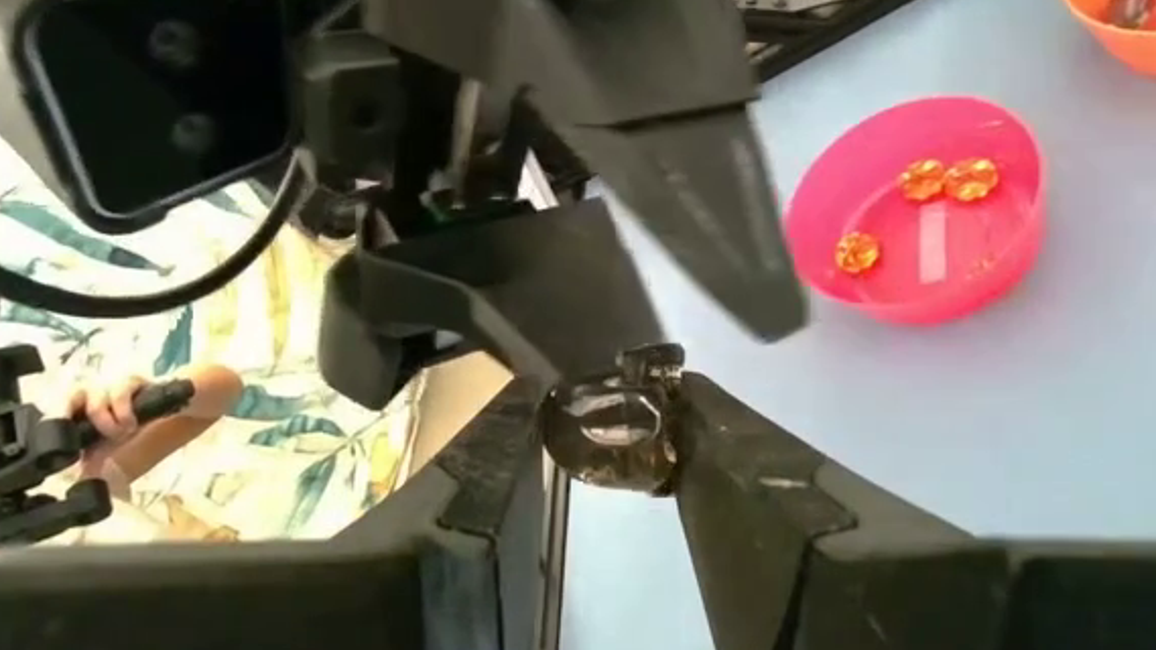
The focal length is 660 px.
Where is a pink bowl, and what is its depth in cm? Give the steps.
Position in the image: (959, 246)
Edge pixels: (885, 110), (954, 318)
Span in the image = √((954 - 885)² + (318 - 110)²) = 219 px
True span ≈ 11.5 cm
Distance = focal length × true span / span in the image = 660 × 11.5 / 219 = 34.7 cm
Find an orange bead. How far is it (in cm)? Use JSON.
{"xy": [972, 175], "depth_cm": 33.2}
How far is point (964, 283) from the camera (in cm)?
29.0
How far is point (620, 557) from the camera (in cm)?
40.2
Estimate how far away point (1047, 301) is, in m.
0.293
